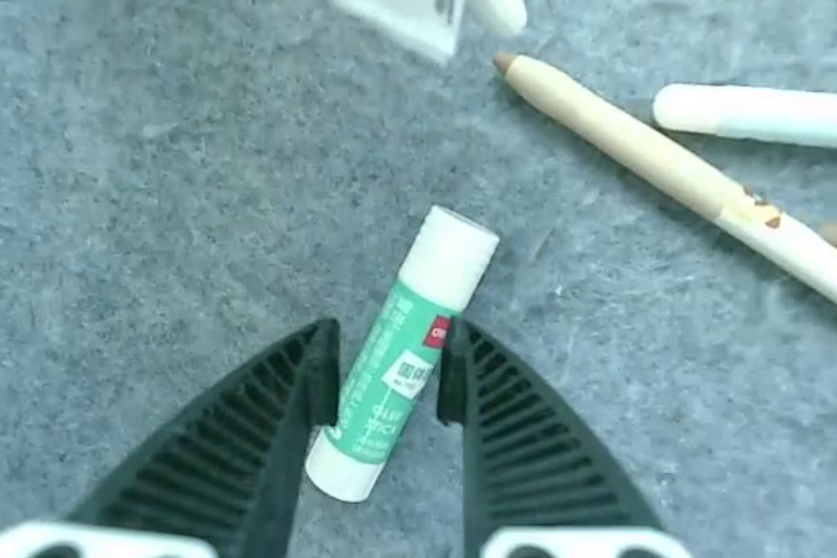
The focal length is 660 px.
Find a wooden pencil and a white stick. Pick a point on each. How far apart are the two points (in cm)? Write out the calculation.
Wooden pencil: pixel (631, 139), depth ≈ 16.0 cm
White stick: pixel (748, 113), depth ≈ 15.3 cm
Difference in the image plane ≈ 2.5 cm
Depth difference = 16.0 - 15.3 = 0.7 cm
Straight-line distance = √(difference in the image plane² + depth difference²) = √(2.5² + 0.7²) = 2.6 cm
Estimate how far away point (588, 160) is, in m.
0.171
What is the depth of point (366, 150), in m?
0.190
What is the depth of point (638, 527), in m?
0.078
